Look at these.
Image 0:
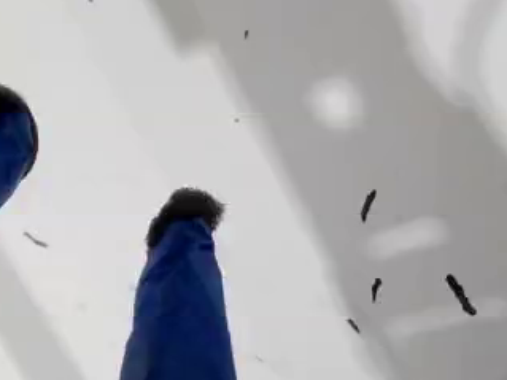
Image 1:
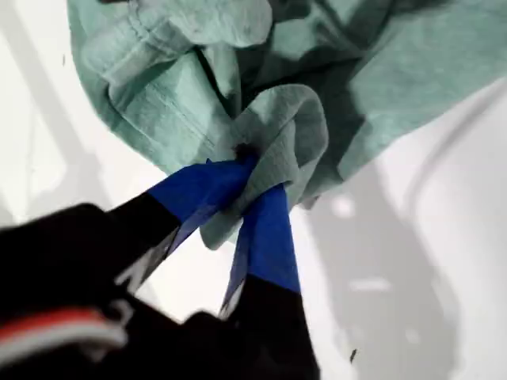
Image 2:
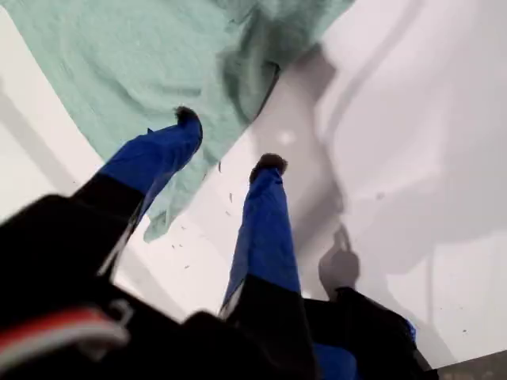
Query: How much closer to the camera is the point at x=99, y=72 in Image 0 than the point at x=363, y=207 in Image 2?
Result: 5.0 centimeters
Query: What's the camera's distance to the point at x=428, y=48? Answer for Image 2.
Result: About 24.8 centimeters
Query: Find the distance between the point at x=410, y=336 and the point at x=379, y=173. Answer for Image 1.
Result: About 10.5 centimeters
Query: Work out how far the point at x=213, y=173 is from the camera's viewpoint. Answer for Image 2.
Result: About 33.6 centimeters
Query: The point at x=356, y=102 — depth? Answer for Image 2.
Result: About 28.1 centimeters
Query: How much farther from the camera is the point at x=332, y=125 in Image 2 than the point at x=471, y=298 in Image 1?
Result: 7.3 centimeters
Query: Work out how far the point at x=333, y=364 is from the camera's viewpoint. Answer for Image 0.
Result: About 27.8 centimeters
